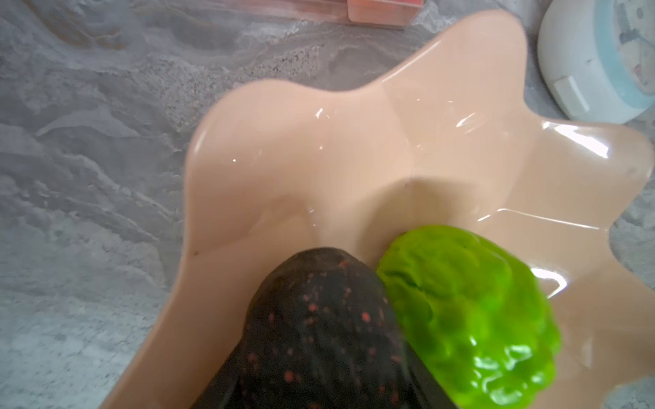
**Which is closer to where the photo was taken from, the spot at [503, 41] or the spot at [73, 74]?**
Measured from the camera, the closer of the spot at [503, 41] and the spot at [73, 74] is the spot at [503, 41].

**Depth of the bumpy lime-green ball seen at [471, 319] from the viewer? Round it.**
The z-distance from the camera to the bumpy lime-green ball seen at [471, 319] is 9 cm.

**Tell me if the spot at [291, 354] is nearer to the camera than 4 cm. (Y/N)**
N.

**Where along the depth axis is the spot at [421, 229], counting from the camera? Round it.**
The distance from the camera to the spot at [421, 229] is 11 cm.

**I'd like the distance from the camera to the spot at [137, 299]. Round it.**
The image puts the spot at [137, 299] at a depth of 11 cm.

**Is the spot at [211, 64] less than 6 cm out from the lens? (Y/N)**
N.

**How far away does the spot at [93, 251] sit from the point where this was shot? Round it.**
From where the picture was taken, the spot at [93, 251] is about 11 cm away.

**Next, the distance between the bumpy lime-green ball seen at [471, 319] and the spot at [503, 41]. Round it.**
The real-world distance between the bumpy lime-green ball seen at [471, 319] and the spot at [503, 41] is approximately 9 cm.

